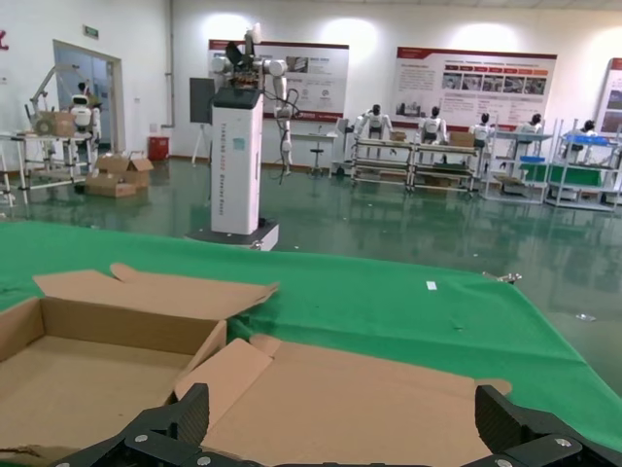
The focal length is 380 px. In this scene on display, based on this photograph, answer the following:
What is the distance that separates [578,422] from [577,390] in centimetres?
6.4

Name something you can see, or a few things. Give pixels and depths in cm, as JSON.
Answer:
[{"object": "empty box", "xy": [87, 365], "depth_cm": 44.2}]

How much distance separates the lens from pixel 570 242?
12.850 ft

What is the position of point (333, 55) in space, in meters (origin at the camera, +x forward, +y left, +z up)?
(6.119, -0.335, 2.901)

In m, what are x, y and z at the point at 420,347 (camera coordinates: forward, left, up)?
(0.522, -0.147, -0.154)

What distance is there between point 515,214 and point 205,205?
3.880 metres

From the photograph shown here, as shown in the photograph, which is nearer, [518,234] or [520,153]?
[518,234]

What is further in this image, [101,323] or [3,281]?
[3,281]

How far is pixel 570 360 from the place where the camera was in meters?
0.513

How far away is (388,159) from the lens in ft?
19.857

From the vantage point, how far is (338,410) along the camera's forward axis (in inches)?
15.27

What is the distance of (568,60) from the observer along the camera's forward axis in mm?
5685

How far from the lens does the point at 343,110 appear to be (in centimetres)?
636.4

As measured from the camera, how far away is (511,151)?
18.841ft

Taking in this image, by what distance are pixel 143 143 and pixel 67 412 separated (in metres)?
7.007

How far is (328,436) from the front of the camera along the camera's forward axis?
35.0cm

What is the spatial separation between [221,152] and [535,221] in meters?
3.955

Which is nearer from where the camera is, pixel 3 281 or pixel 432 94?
pixel 3 281
